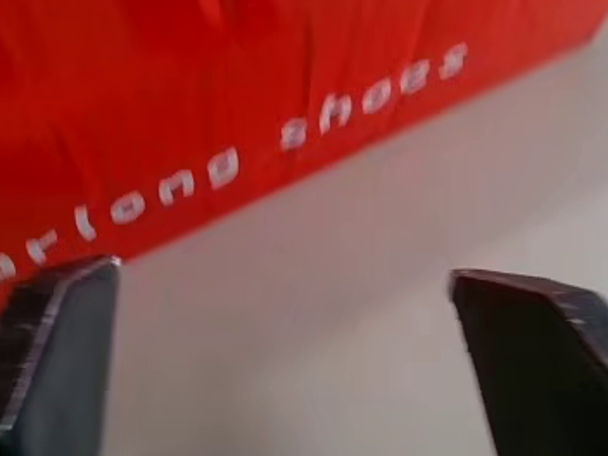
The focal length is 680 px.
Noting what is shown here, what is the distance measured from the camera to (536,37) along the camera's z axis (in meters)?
0.18

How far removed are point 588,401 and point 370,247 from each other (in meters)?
0.09

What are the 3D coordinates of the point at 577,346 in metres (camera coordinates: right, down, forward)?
(0.029, 0.013, 0.076)

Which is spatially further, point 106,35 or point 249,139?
point 249,139

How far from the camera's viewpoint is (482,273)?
0.10 meters

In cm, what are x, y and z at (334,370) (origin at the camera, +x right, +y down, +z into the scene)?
(0.6, 3.0, 14.3)

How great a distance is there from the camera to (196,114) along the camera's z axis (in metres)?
0.13

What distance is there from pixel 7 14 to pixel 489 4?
0.10 meters

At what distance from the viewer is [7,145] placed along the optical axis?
107 mm

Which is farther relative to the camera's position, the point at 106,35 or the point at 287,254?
the point at 287,254

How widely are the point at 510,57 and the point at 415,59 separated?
38mm

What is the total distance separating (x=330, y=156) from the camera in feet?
0.56

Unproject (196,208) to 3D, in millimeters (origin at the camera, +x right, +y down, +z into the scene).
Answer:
(-25, -4, 155)

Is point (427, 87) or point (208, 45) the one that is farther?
point (427, 87)

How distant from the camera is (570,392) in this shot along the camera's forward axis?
7.7 cm

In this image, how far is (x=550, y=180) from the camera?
176 mm

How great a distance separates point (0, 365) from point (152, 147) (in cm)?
7.0

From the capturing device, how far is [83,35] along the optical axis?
9.9cm

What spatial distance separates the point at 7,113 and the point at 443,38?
0.10 m

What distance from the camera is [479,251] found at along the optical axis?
16.3cm
